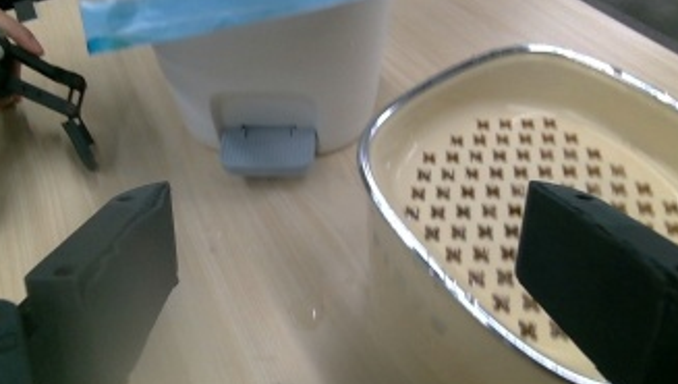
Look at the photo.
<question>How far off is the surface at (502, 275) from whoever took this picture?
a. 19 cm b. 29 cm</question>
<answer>a</answer>
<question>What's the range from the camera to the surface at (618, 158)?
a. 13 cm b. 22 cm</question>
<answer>b</answer>
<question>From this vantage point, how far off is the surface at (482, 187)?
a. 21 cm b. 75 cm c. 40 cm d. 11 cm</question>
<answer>a</answer>
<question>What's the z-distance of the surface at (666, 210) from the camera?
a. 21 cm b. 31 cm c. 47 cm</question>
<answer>a</answer>
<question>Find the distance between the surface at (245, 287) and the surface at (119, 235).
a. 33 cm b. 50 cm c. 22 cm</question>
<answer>c</answer>
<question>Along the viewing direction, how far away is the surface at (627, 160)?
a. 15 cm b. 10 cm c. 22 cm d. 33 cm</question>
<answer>c</answer>
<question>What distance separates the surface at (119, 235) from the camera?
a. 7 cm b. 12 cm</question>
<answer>a</answer>
